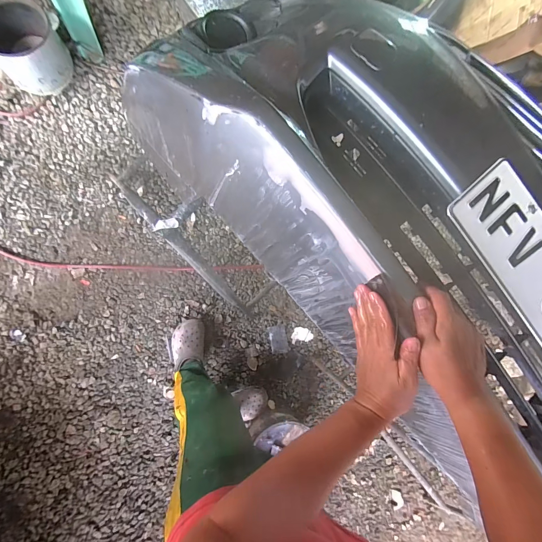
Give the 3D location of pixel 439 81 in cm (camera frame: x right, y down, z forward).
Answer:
(29.5, -32.9, 57.0)

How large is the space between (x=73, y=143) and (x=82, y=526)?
4.667ft

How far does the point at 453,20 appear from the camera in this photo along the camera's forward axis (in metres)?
1.368

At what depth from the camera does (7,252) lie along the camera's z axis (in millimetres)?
1123

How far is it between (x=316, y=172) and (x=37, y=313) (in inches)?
46.99

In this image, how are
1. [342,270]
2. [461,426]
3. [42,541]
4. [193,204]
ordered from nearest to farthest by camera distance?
[461,426] → [342,270] → [193,204] → [42,541]

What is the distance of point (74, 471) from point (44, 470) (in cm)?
9.8

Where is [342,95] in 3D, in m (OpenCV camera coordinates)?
(0.115, -0.280, 0.518)

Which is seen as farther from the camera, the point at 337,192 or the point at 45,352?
the point at 45,352

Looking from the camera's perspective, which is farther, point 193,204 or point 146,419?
point 146,419

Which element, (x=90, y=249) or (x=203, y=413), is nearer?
(x=203, y=413)

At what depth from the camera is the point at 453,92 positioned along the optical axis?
22.23 inches

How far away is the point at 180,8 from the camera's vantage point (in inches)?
52.17

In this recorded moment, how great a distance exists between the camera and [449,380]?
14.51 inches

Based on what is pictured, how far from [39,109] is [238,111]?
1.249m

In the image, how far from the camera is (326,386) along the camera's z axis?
129.0cm

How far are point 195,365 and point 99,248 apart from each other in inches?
23.33

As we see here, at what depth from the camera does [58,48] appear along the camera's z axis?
44.86 inches

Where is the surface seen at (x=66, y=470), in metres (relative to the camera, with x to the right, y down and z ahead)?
(-0.739, 0.721, 1.043)

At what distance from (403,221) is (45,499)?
1.436m

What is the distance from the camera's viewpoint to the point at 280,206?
1.499ft

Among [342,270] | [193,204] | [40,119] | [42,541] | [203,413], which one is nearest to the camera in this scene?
[342,270]

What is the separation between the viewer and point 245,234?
55.7cm
